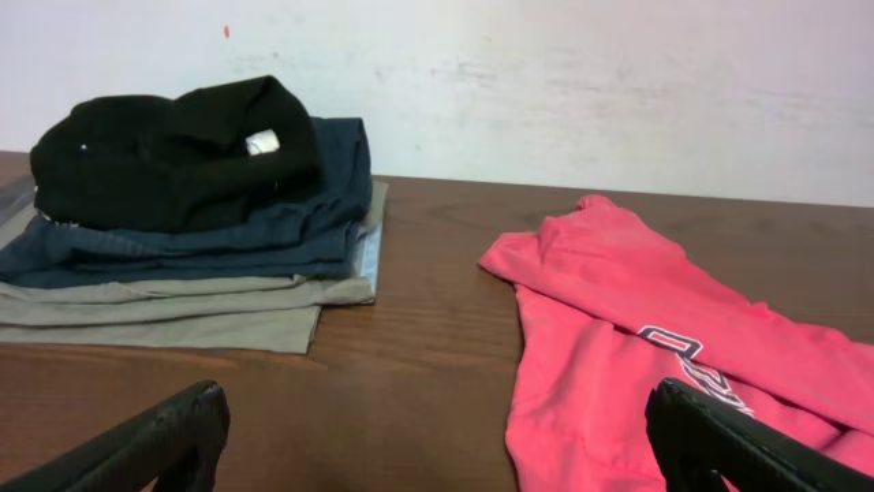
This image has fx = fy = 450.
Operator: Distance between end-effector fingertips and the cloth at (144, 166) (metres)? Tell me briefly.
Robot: Around 0.376 m to the cloth at (144, 166).
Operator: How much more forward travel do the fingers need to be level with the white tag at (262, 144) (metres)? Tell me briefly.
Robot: 0.347 m forward.
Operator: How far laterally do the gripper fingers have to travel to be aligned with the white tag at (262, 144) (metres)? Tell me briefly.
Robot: From here, 0.168 m left.
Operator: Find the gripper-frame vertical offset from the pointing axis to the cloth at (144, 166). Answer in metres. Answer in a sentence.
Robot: It's 0.028 m down.
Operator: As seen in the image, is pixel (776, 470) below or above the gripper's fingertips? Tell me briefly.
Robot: In the image, pixel (776, 470) is below the gripper's fingertips.
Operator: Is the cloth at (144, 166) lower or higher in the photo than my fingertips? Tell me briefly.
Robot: In the photo, the cloth at (144, 166) appears higher than the fingertips.
